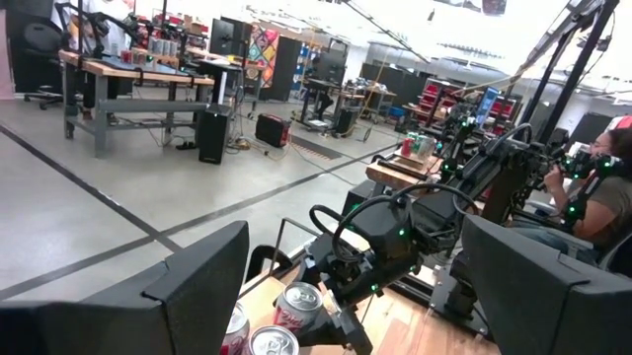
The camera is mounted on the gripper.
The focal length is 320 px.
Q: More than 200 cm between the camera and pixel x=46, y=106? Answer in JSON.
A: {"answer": true}
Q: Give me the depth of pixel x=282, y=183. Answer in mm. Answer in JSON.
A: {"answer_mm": 3698}
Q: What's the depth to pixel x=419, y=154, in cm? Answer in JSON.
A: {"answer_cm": 216.6}
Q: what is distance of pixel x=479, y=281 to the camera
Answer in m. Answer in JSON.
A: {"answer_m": 0.093}
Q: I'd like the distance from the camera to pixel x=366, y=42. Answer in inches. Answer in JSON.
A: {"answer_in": 217.7}
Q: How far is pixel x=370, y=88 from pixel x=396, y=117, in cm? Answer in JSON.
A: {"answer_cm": 72.2}
